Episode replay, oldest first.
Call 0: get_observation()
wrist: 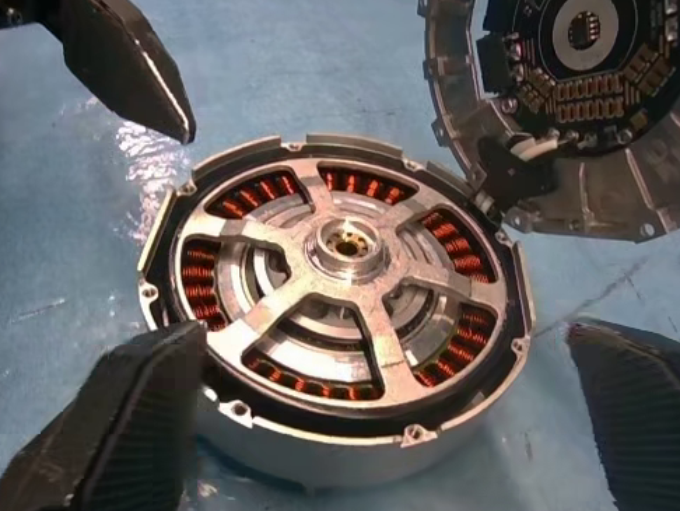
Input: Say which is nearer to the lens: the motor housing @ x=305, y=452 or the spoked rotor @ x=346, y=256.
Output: motor housing
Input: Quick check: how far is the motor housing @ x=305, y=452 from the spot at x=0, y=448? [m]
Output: 0.073
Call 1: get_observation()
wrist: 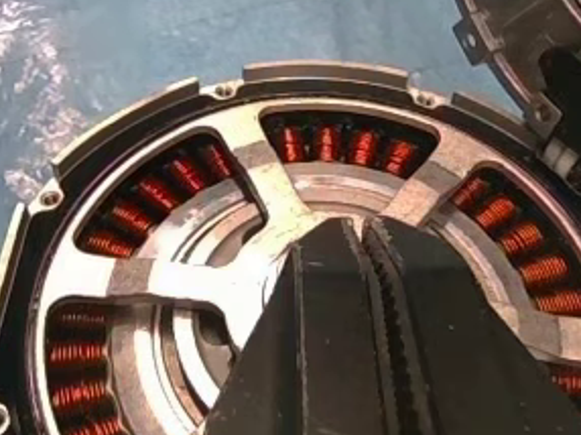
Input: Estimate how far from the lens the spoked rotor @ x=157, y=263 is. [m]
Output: 0.115
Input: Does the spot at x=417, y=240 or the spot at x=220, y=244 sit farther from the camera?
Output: spot at x=220, y=244
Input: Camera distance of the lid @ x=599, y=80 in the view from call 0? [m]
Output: 0.122
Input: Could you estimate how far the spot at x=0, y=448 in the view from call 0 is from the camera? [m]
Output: 0.124
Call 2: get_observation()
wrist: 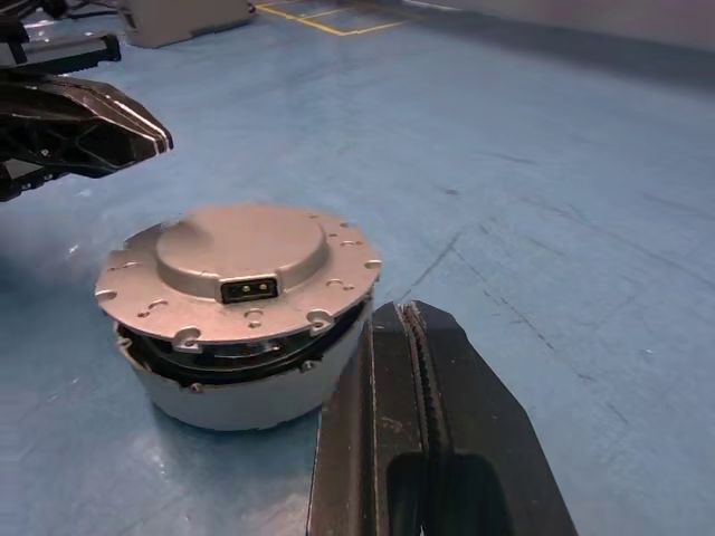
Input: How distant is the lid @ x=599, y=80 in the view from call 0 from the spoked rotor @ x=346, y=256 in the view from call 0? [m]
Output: 0.068
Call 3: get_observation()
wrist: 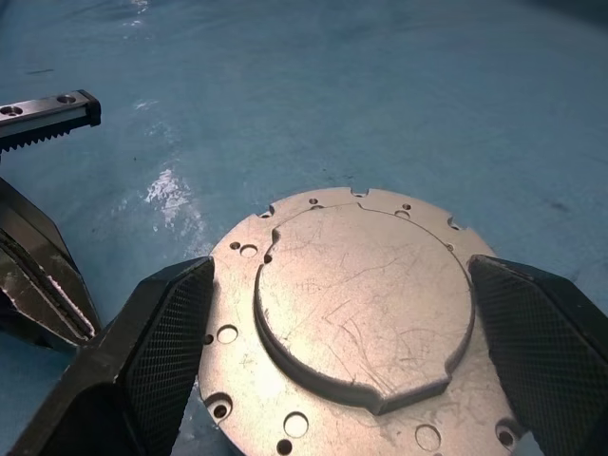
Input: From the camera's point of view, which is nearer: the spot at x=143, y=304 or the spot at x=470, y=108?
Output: spot at x=143, y=304
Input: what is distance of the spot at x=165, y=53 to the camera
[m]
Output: 0.339
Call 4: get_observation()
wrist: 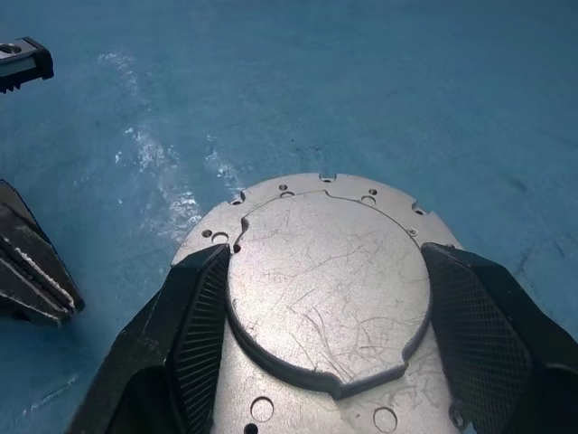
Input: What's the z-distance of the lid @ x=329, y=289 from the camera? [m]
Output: 0.096
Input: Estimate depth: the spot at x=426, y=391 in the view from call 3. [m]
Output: 0.079
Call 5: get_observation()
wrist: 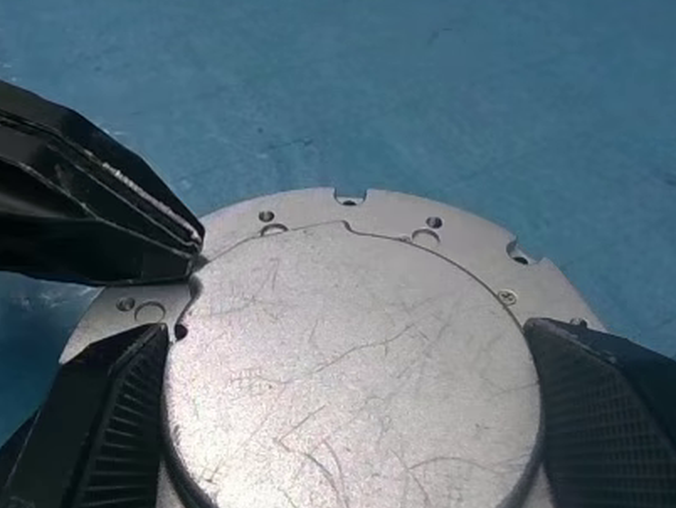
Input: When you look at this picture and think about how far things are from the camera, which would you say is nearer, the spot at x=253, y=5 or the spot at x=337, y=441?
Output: spot at x=337, y=441
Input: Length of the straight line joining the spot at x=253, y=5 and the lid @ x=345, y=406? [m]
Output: 0.192
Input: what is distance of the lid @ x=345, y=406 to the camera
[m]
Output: 0.095
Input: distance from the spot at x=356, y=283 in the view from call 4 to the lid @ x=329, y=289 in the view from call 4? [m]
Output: 0.008
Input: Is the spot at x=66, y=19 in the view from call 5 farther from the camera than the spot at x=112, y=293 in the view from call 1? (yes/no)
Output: yes
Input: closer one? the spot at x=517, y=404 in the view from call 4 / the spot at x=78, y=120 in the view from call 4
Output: spot at x=517, y=404 in the view from call 4
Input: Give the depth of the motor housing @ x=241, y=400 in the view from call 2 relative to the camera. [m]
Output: 0.135
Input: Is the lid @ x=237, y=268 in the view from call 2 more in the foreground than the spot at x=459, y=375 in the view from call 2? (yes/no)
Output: no
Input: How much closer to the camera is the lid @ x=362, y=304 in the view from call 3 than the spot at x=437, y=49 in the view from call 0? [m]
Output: 0.060
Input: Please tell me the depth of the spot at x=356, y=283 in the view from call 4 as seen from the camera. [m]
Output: 0.097
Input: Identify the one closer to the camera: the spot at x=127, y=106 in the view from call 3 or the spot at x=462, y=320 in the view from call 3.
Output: spot at x=462, y=320 in the view from call 3
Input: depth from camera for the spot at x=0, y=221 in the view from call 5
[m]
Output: 0.099
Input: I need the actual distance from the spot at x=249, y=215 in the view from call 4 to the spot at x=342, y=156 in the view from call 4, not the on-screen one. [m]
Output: 0.097
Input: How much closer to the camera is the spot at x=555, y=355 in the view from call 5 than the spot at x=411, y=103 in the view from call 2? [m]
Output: 0.278
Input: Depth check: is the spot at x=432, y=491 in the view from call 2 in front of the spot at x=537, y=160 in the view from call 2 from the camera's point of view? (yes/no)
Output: yes
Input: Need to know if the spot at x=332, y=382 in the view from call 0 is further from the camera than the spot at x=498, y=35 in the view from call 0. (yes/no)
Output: no
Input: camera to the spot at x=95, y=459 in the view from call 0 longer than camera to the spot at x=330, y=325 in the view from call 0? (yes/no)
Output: no
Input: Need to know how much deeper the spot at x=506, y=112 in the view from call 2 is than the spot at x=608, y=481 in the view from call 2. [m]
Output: 0.221
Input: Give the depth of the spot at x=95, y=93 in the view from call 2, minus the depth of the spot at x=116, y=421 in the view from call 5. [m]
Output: 0.072
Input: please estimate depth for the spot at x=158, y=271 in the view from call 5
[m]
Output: 0.110
